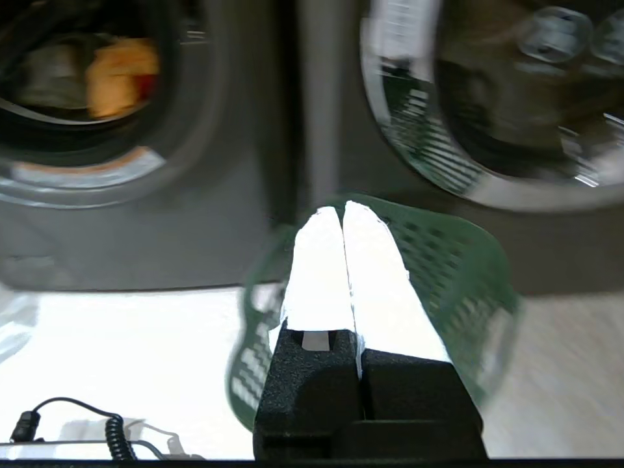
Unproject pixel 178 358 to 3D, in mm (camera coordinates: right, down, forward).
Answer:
(-262, 245, 821)

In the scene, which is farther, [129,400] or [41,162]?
[129,400]

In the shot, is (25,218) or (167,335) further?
(167,335)

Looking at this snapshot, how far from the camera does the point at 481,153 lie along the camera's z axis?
55.1 cm

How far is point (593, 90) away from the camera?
48.4 centimetres

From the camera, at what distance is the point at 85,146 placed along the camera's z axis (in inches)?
26.11

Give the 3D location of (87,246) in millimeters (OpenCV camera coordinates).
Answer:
(-417, 22, 773)

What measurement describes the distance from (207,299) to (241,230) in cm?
22.8

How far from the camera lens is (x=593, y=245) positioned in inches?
27.66

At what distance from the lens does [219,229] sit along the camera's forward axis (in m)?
0.75

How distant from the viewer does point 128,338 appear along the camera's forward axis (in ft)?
2.79

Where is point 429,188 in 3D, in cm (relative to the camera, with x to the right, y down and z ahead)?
(17.3, -6.6, 61.7)

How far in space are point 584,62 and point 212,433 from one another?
2.520 ft

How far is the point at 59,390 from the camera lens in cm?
79.1

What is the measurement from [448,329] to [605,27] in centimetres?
51.0

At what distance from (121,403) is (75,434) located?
0.291 feet

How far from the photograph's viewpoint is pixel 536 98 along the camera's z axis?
1.626 ft

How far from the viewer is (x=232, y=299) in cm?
89.6

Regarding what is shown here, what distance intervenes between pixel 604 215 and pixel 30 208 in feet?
2.98

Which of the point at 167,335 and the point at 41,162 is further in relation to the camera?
the point at 167,335

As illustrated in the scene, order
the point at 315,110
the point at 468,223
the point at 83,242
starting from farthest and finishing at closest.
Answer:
the point at 83,242, the point at 468,223, the point at 315,110

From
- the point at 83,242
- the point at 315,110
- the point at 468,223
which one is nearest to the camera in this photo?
the point at 315,110

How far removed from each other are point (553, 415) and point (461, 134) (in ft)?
1.80
